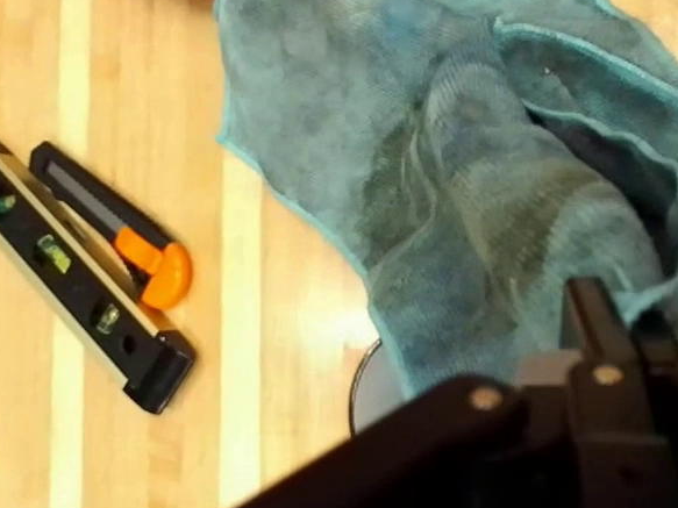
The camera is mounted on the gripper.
1. Please report the distance between the lens and the mug at pixel x=372, y=391. Roughly is fine.
The z-distance from the camera to the mug at pixel x=372, y=391 is 421 millimeters.
2. Looking at this photo, what's the depth of the level at pixel x=72, y=269? Roughly is fine.
The image puts the level at pixel x=72, y=269 at a depth of 532 millimeters.
3. Which is further into the scene, the orange-handled cutter at pixel x=121, y=222 or point x=514, y=450?
Depth comparison of the orange-handled cutter at pixel x=121, y=222 and point x=514, y=450: the farther is the orange-handled cutter at pixel x=121, y=222.
4. Using depth, how far is the level at pixel x=72, y=269 from the mug at pixel x=372, y=391? Roughly is fine.
distance from the level at pixel x=72, y=269 to the mug at pixel x=372, y=391 is roughly 213 millimeters
5. Camera-wise, point x=514, y=403 or point x=200, y=290, which is closer?
Out of point x=514, y=403 and point x=200, y=290, closest to the camera is point x=514, y=403.
6. For this image, determine the depth of point x=184, y=312. Roughly is fine.
From where the picture was taken, point x=184, y=312 is about 498 millimeters away.
7. If I'm looking through this camera, how far away is point x=214, y=43? Roughly is fine.
The z-distance from the camera to point x=214, y=43 is 502 millimeters.
8. how about point x=56, y=486, is it farther than 1000 millimeters from the camera
no
